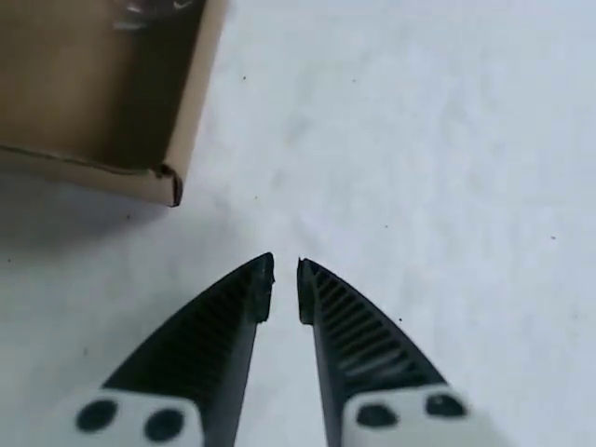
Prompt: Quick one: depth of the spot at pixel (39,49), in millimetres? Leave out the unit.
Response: 147

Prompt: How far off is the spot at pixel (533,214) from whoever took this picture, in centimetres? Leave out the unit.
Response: 19.9

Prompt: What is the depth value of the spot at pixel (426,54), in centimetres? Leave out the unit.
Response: 19.6

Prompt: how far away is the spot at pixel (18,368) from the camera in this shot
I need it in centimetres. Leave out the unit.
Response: 12.9

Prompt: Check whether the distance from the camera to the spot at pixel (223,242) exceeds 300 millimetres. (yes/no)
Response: no

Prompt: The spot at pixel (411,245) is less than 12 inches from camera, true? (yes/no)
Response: yes

